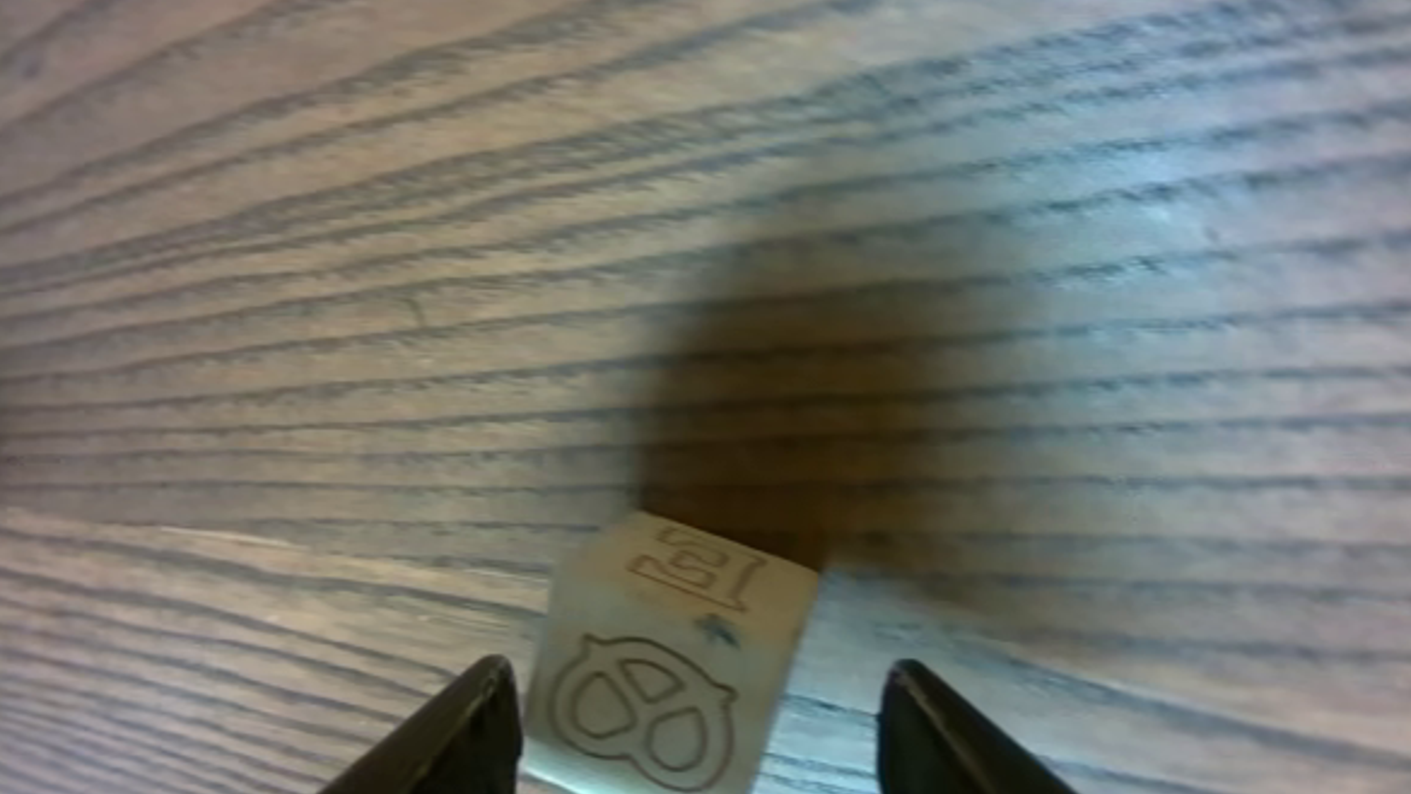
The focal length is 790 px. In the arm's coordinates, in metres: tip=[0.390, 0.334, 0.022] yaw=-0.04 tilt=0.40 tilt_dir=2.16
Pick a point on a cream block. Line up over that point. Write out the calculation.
Cream block: pixel (664, 684)
Spot straight below the gripper: (693, 701)
Offset right in the picture ≈ -0.002 m
Offset up in the picture ≈ 0.004 m
Picture right, in the arm's axes = (cos(yaw), sin(yaw)) = (cos(-0.04), sin(-0.04)) = (0.999, -0.040)
Picture up, in the arm's axes = (-sin(yaw), cos(yaw)) = (0.040, 0.999)
Move = offset right * picture right + offset up * picture up = -0.002 * (0.999, -0.040) + 0.004 * (0.040, 0.999) = (-0.002, 0.004) m
New position = tip + move = (0.390, 0.334) + (-0.002, 0.004) = (0.388, 0.338) m
Length of the move = sqrt((-0.002)^2 + 0.004^2) = 0.004 m
Lined up to begin with (within 0.02 m)? 0.004 < 0.02, so yes
